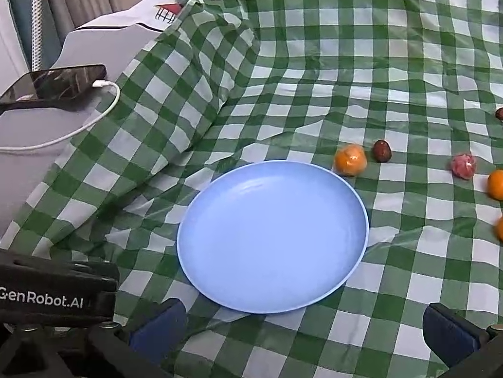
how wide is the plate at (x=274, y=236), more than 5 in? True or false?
True.
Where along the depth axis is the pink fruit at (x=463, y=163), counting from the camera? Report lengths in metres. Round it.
0.42
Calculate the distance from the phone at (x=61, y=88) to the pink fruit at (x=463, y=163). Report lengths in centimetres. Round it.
51
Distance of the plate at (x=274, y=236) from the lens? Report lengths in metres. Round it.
0.39
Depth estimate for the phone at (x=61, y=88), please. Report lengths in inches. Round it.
14
